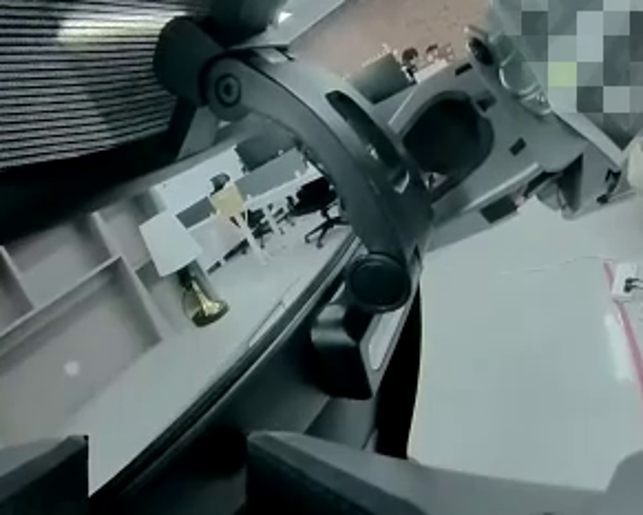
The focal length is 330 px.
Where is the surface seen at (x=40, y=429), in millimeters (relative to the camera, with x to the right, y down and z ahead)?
(-729, 499, 622)

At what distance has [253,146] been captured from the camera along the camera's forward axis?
3175 mm

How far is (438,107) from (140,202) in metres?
1.084

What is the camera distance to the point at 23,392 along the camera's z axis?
23.97 inches

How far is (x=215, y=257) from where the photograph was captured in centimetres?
445.9

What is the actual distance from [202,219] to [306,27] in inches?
136.86

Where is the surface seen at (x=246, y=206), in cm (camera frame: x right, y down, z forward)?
(-75.8, -54.3, 347.7)

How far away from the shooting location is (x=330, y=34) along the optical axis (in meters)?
4.801

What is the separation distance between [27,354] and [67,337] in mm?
135

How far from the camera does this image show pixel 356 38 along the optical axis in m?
4.738

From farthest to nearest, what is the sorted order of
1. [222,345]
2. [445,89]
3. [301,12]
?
[301,12]
[222,345]
[445,89]

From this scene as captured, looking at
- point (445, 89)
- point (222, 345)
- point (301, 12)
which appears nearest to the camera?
point (445, 89)

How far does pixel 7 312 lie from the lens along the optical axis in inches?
23.60

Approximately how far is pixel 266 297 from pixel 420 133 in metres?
0.859

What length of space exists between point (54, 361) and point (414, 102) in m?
1.024

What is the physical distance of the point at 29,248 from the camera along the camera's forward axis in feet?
2.241

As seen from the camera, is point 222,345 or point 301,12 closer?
point 222,345

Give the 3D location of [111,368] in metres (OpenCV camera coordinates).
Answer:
(-0.635, 0.359, 0.868)

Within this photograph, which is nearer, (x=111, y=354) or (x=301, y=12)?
(x=111, y=354)

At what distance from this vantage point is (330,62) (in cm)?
498.2

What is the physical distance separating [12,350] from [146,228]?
0.547 m

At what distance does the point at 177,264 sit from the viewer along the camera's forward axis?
0.940 metres
